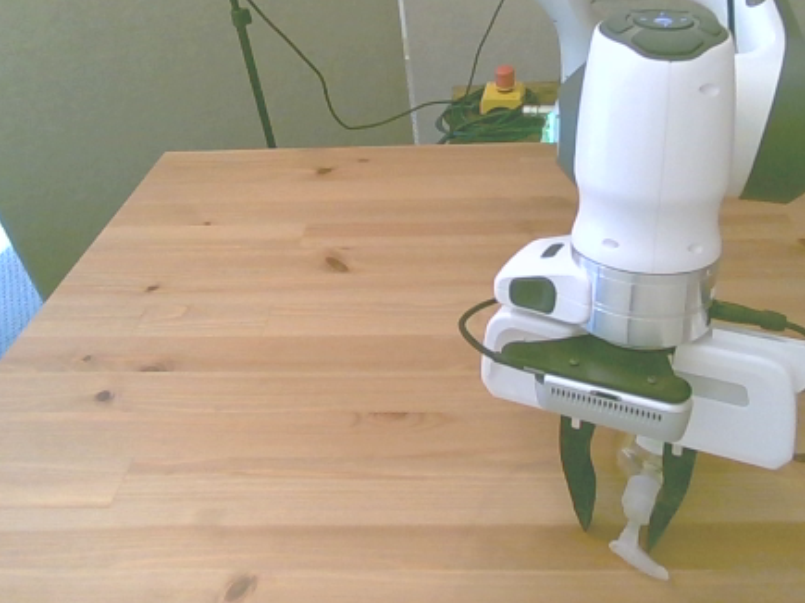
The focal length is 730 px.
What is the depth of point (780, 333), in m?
0.413
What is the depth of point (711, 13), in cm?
57.0
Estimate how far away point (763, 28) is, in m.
0.500
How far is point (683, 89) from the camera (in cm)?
36.2
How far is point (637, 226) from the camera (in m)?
0.390
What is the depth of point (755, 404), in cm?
41.7
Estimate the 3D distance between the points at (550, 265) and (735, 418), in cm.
13.9
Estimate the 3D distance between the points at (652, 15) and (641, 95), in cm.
6.1
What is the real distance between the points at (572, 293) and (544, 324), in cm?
3.7
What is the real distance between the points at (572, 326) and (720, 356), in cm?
8.7
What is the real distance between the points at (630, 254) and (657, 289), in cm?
2.5
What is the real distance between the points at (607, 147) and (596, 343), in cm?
12.8
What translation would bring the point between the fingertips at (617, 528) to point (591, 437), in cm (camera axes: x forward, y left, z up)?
-1.7, 2.1, 6.9
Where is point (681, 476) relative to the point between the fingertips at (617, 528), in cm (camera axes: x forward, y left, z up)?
-4.7, -3.3, 5.4
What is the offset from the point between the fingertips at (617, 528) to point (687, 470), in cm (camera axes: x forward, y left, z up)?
-5.0, -3.5, 5.9
